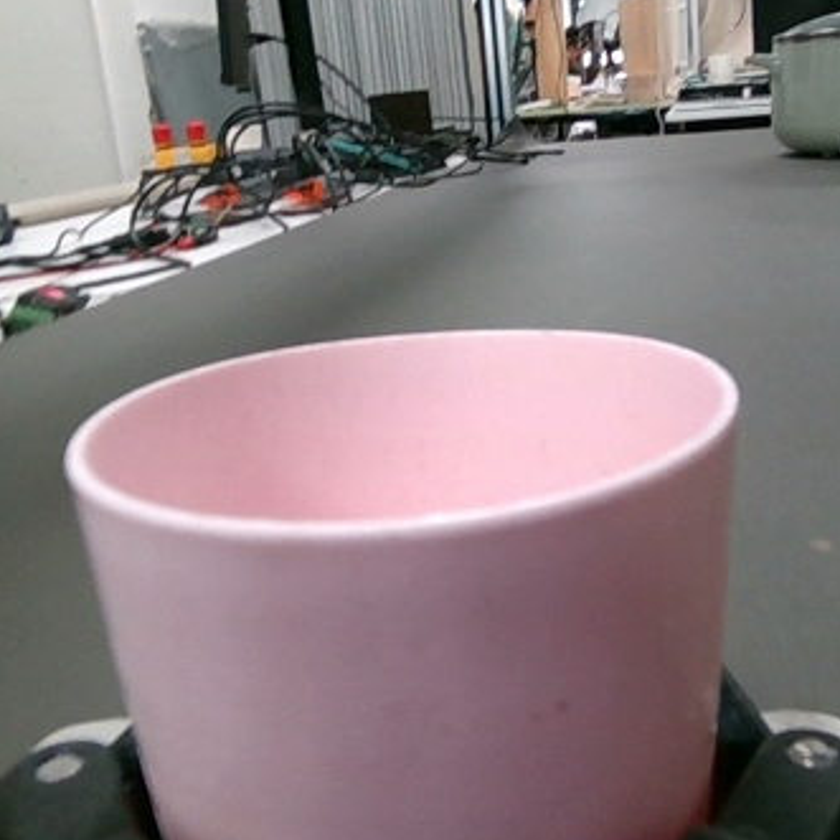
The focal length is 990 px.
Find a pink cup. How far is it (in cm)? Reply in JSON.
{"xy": [414, 572], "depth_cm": 7.6}
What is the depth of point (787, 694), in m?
0.186
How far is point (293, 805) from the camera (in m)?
0.084
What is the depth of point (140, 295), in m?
0.655
